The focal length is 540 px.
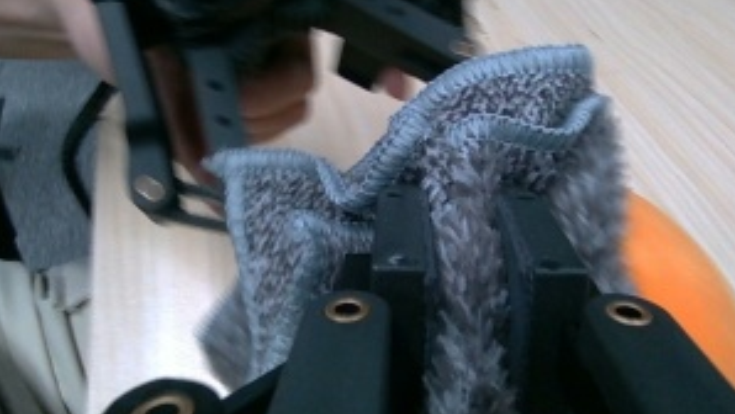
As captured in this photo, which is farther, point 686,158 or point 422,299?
point 686,158

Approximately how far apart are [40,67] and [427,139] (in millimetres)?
1669

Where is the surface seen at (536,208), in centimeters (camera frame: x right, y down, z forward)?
(2.7, 0.0, 8.3)

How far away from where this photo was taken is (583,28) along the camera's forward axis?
0.390 metres

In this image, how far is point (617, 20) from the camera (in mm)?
396

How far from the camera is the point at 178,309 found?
246mm

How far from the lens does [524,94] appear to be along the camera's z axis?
0.091 meters

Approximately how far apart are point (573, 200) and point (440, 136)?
2.6 cm

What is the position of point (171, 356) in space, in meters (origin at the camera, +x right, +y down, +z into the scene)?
(-0.082, 0.062, 0.232)

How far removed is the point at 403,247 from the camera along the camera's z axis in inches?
2.97

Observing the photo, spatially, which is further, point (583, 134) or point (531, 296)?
point (583, 134)

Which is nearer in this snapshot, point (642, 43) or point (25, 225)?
point (642, 43)

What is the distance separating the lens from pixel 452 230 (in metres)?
0.084

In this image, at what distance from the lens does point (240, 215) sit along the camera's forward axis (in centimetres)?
9.9

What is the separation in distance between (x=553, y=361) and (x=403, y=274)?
0.079ft

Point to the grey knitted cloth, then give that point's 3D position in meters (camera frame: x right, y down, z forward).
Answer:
(459, 171), at (0.015, -0.006, 0.086)

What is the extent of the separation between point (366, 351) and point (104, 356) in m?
0.208

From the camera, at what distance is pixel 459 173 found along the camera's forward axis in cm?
8.6
